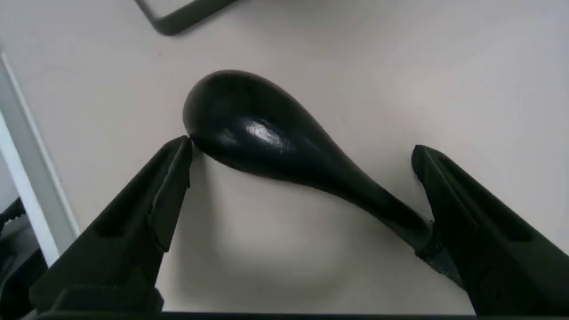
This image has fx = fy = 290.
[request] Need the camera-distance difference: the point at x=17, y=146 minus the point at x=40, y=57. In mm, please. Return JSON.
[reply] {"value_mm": 232}
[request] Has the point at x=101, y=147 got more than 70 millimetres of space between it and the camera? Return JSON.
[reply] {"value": true}
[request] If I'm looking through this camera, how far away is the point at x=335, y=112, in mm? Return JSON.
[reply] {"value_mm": 149}
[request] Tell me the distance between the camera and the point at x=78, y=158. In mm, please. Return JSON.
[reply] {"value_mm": 133}
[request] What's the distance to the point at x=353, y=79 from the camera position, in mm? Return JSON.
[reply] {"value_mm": 154}
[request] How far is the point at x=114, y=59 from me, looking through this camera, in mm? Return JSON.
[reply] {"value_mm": 142}
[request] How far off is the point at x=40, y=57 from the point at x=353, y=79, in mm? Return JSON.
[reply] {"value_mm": 154}
